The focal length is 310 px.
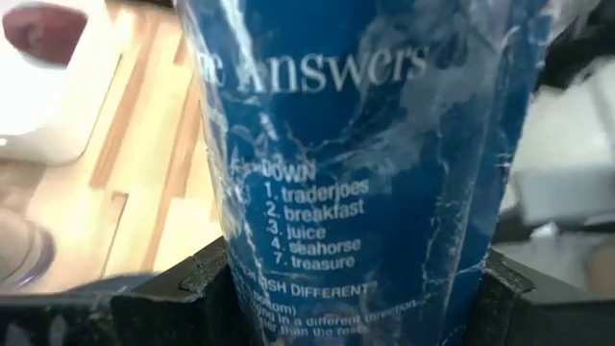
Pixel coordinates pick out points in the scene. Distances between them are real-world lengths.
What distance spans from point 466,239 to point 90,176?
1.276 feet

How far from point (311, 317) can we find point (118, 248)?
325mm

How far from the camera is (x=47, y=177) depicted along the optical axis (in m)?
0.33

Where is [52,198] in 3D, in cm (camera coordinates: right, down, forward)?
(-26.9, 2.3, 32.2)

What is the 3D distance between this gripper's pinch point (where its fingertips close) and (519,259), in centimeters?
63.0

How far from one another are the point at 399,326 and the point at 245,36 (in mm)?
61

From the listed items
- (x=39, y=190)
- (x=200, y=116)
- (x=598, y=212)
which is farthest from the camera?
(x=598, y=212)

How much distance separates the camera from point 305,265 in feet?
0.19

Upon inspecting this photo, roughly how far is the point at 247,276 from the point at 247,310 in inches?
0.42

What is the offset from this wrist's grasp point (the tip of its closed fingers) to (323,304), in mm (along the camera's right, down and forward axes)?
(-8, 6, -49)

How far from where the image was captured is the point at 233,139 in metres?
0.05

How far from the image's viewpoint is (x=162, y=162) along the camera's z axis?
363mm

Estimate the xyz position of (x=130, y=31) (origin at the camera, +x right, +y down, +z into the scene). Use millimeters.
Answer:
(-251, -201, 429)

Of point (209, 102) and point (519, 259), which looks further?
point (519, 259)

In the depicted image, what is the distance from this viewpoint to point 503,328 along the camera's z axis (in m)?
0.06

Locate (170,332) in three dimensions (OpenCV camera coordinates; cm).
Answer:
(-2.2, 2.5, 5.0)

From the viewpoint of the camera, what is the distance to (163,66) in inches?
16.45

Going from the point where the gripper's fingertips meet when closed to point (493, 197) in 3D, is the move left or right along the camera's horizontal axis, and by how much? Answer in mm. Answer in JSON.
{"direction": "right", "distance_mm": 25}

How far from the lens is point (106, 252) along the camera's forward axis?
31.2cm

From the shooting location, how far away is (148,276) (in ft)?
1.02

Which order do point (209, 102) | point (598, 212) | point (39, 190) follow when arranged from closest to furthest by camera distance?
1. point (209, 102)
2. point (39, 190)
3. point (598, 212)

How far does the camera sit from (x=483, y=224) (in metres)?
0.06

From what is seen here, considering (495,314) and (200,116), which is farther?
(200,116)

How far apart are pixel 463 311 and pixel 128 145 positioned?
38.9 centimetres

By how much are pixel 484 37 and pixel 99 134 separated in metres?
0.42

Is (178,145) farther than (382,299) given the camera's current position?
Yes

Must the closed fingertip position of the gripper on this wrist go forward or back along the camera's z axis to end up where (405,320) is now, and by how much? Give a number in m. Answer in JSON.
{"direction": "back", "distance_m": 0.046}
